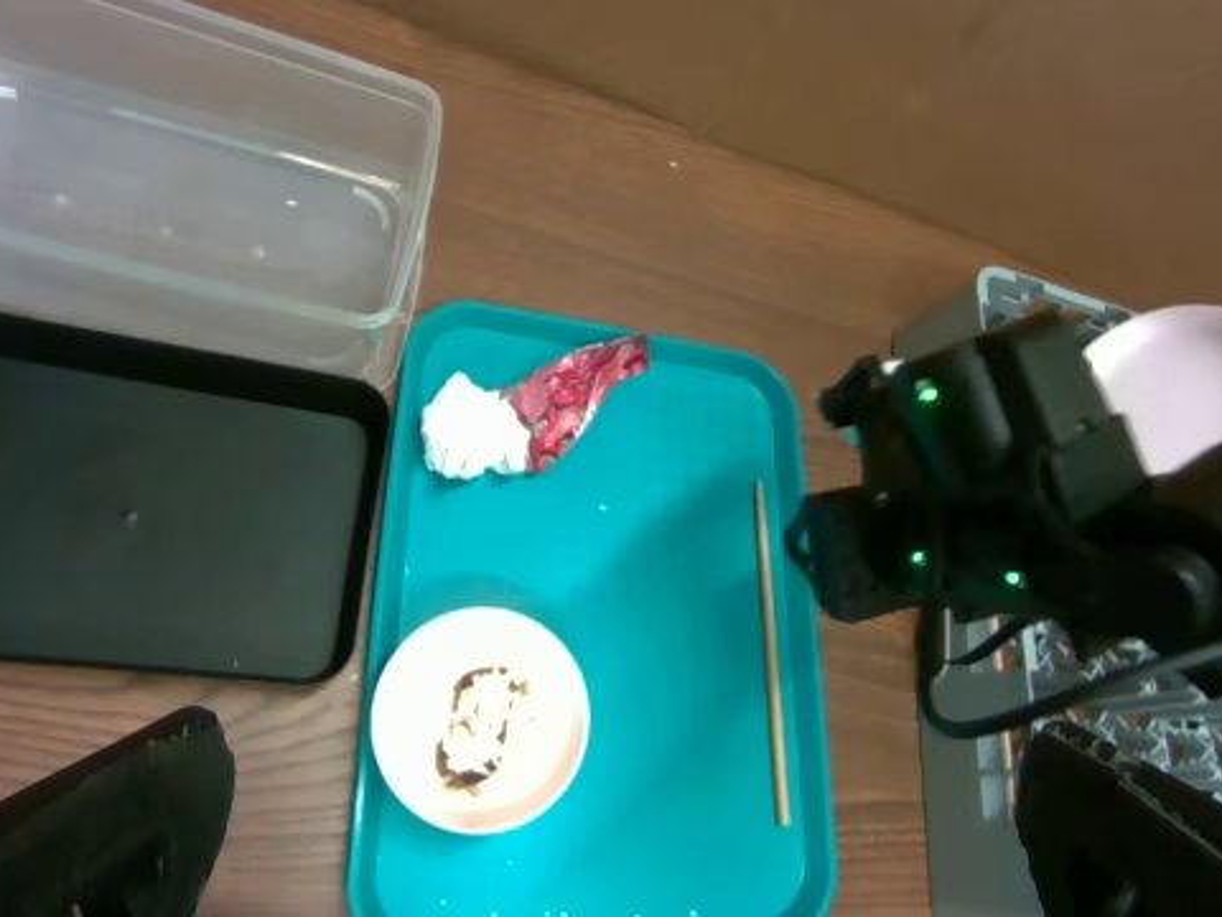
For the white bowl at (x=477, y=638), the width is 4.7 inches.
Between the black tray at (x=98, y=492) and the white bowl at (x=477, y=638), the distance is 9.2 inches.
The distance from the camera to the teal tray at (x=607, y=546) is 22.5 inches.
